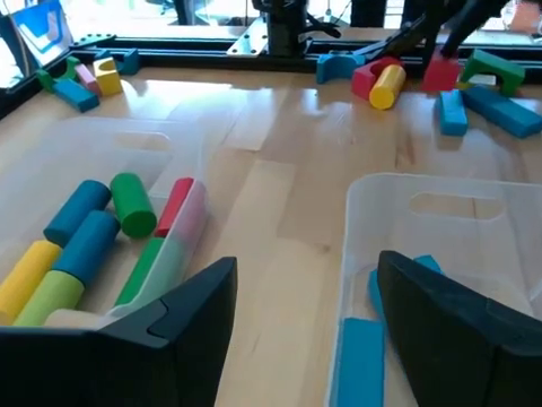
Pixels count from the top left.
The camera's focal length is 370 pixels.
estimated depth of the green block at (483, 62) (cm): 42
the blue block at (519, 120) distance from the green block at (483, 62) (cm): 9
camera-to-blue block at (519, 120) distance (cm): 37
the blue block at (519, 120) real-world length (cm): 9
